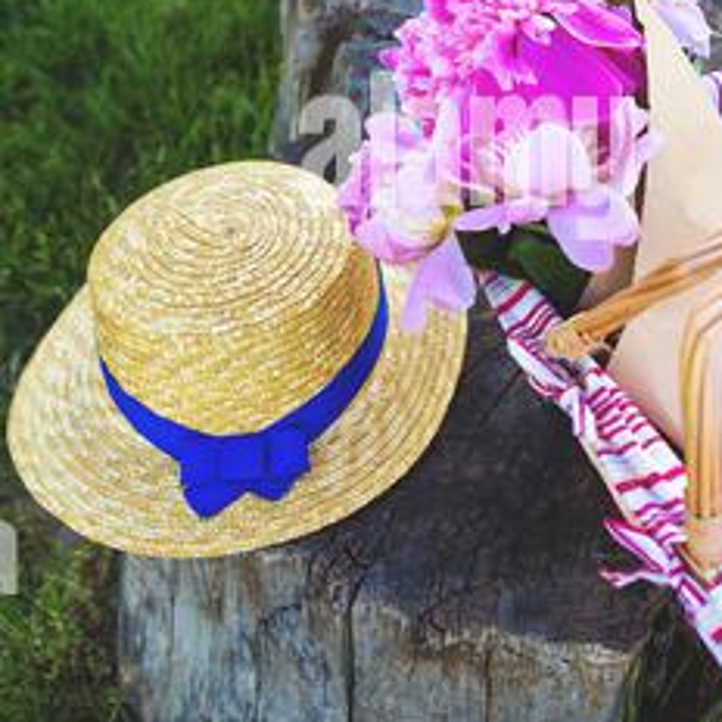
> How far off is the pink peony flower at x=515, y=26 from whoever took this picture? Round it.
1.3 meters.
> Identify whichever of the blue ribbon on hat and the peony bouquet at x=518, y=113 lies farther from the camera.
The blue ribbon on hat.
> Is the spot at x=200, y=627 nearer than 4 meters to the camera or not? Reply YES or NO.
YES.
> Which has more distance from the camera: the spot at x=409, y=437 or the spot at x=496, y=4?
The spot at x=409, y=437.
> What distance separates the spot at x=387, y=365 from the camera? Round it.
1.5 meters.
> Distance, the spot at x=387, y=365 to the pink peony flower at x=515, y=26? Round it.
0.4 meters.
